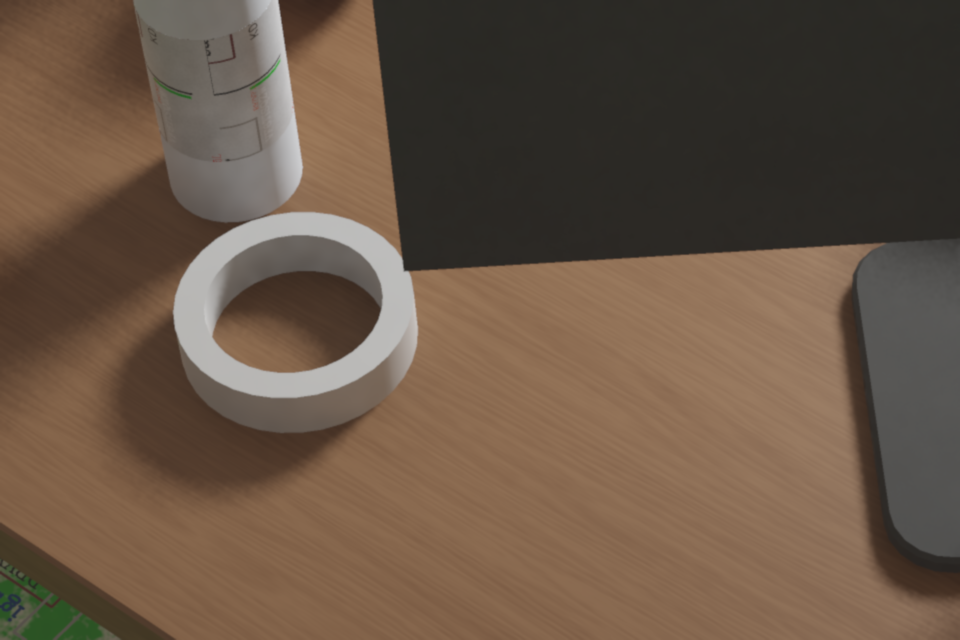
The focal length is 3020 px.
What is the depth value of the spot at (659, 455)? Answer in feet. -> 4.1 ft
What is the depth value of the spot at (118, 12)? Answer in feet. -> 4.7 ft
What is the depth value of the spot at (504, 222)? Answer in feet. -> 3.8 ft
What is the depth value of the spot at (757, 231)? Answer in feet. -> 3.8 ft
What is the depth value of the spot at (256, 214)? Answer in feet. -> 4.4 ft
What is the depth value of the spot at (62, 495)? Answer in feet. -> 4.1 ft
